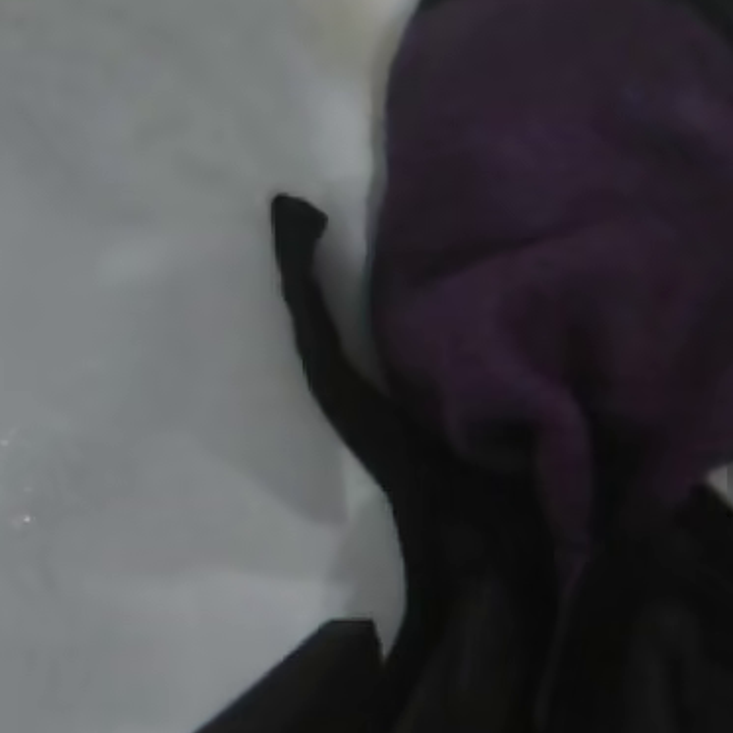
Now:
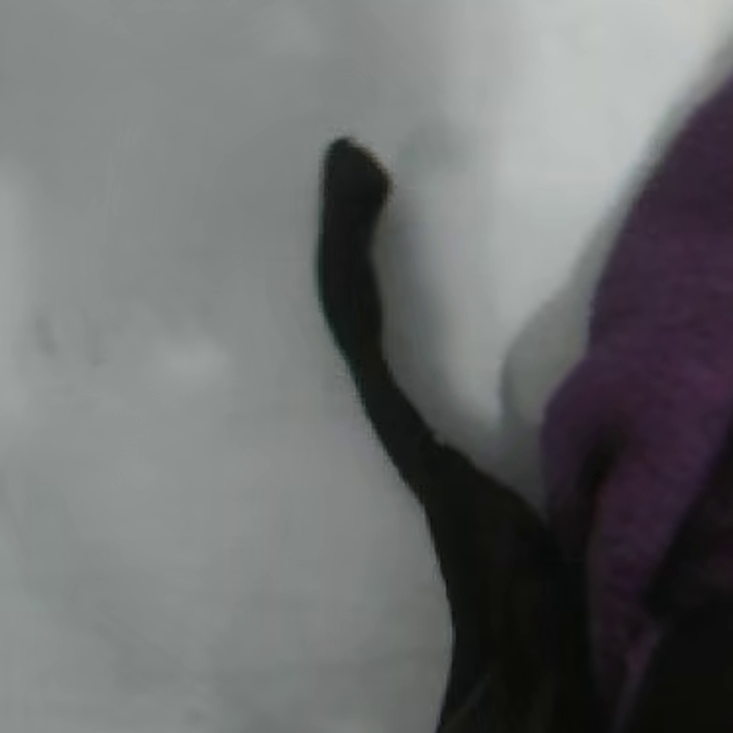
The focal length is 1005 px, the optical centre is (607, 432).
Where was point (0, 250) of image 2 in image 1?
out of view
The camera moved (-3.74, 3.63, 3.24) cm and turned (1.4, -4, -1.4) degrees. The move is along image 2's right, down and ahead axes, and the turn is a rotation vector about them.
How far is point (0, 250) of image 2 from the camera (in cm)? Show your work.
Match in image 1: out of view, so can't triangulate
Depth: about 13.7 cm
